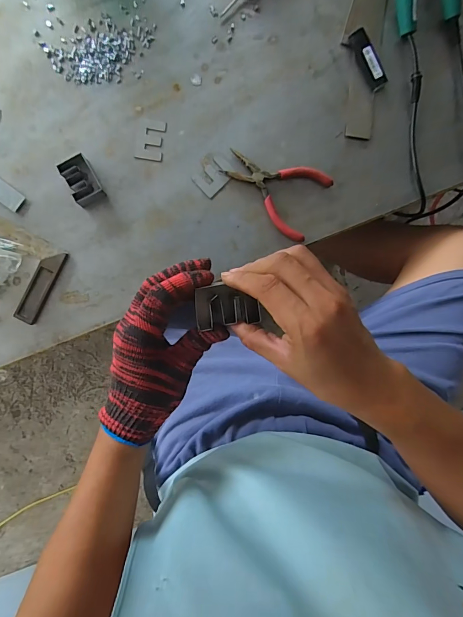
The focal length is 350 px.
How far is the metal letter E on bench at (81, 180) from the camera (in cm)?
46.9
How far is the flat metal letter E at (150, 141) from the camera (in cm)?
48.2
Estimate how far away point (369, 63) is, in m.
0.478
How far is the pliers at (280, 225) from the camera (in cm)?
49.1
